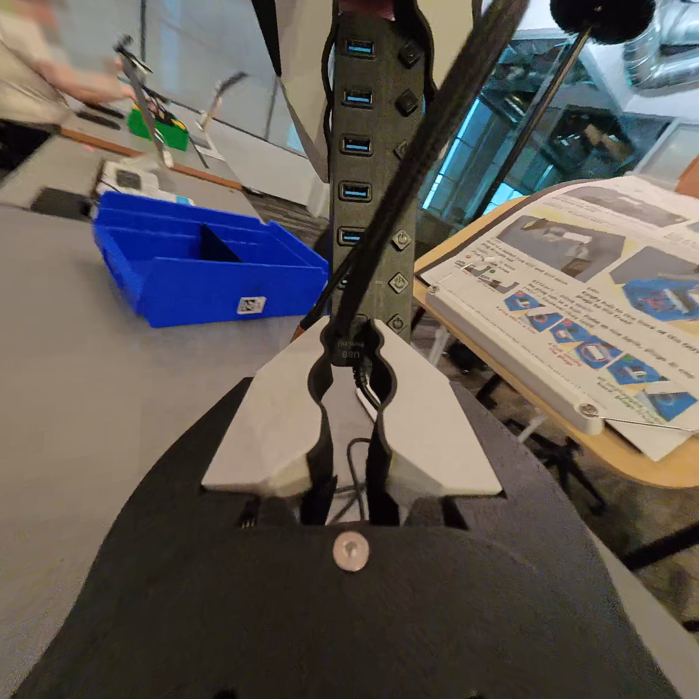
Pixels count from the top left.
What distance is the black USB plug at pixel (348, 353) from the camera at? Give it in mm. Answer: 141
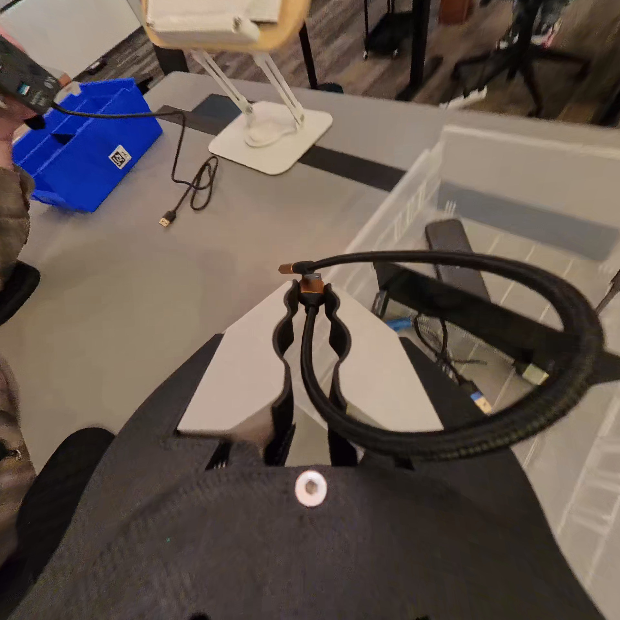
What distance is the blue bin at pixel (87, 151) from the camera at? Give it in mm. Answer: 510
